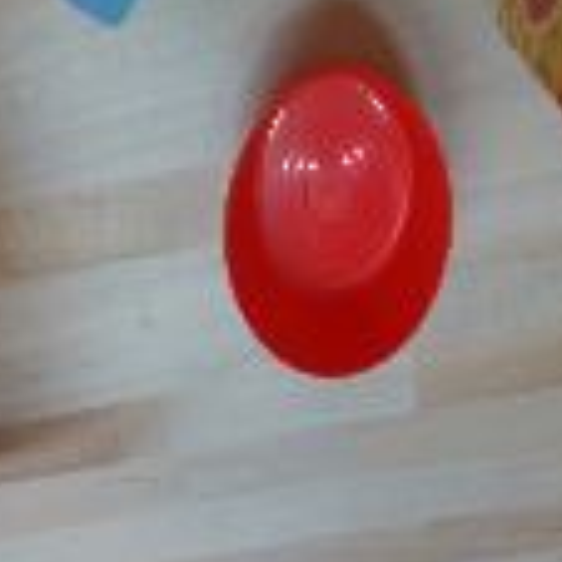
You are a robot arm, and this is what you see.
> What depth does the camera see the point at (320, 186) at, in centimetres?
Approximately 34.2 cm.
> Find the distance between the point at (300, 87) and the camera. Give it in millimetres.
Roughly 300 mm from the viewpoint.
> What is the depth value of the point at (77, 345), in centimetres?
About 37.4 cm from the camera.
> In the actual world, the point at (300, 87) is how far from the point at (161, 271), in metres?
0.118 m
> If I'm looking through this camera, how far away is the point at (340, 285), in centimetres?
Its depth is about 35.7 cm.
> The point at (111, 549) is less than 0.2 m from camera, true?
Nope.
